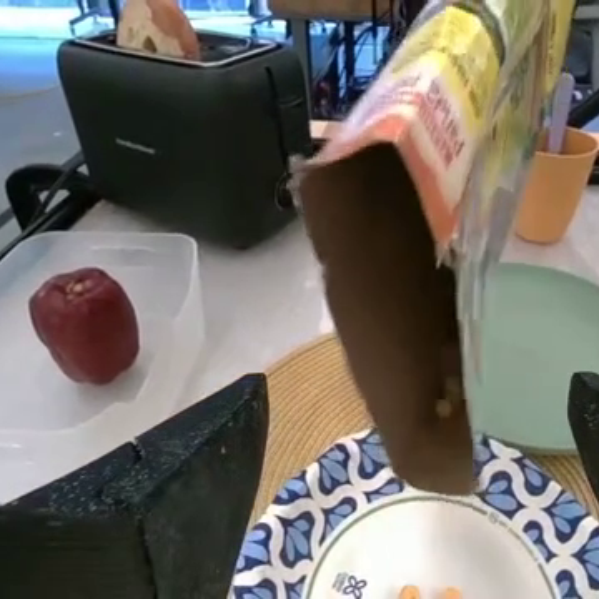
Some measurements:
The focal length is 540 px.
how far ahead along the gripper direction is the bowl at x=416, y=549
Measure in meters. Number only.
0.138
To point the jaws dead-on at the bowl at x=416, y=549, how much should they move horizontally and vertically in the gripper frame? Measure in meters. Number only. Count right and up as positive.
[0.015, -0.175]
